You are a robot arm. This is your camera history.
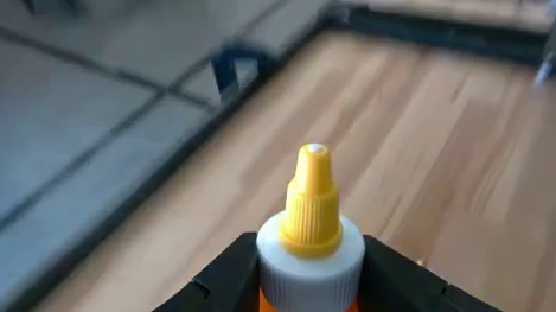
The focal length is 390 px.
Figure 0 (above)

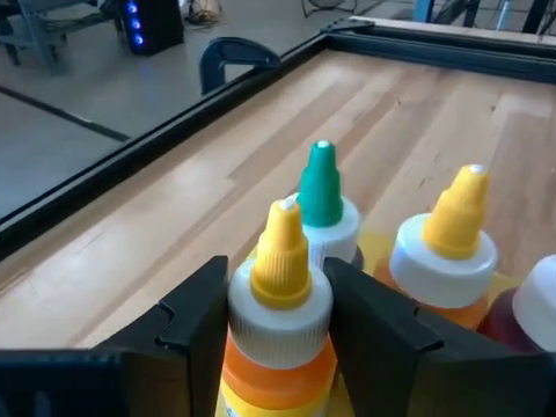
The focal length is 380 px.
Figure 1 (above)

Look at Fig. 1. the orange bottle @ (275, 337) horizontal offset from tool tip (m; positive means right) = -0.004
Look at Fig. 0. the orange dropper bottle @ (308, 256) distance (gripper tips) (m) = 0.023
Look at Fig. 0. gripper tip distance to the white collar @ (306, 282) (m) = 0.026
